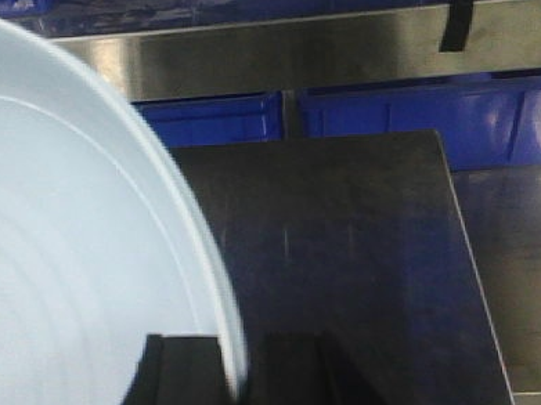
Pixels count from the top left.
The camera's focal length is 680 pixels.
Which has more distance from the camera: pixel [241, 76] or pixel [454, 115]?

pixel [454, 115]

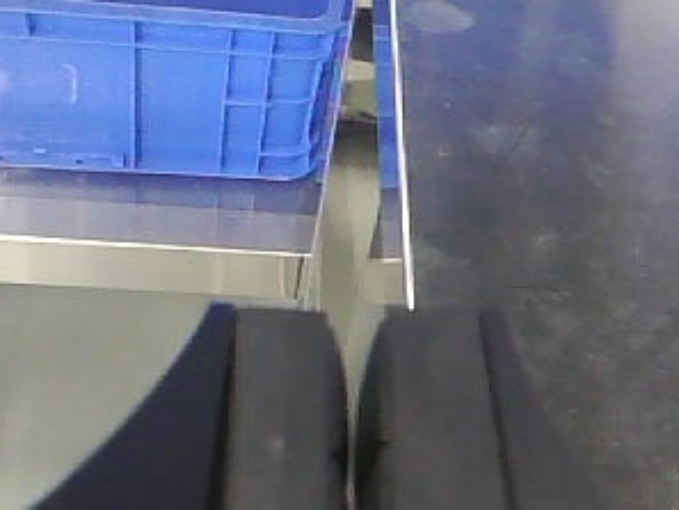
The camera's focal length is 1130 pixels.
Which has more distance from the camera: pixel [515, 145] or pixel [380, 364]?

pixel [515, 145]

